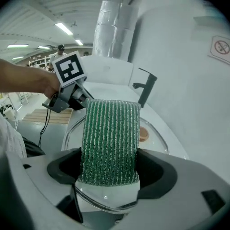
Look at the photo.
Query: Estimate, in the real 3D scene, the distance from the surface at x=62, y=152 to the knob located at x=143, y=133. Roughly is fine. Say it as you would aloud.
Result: fourteen centimetres
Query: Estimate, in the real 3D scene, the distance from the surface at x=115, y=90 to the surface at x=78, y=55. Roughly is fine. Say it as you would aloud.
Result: forty-three centimetres
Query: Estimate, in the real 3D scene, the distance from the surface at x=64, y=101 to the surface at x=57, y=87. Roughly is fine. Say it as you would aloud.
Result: four centimetres
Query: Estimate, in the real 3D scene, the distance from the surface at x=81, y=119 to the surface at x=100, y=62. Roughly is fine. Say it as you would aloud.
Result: fifty-seven centimetres
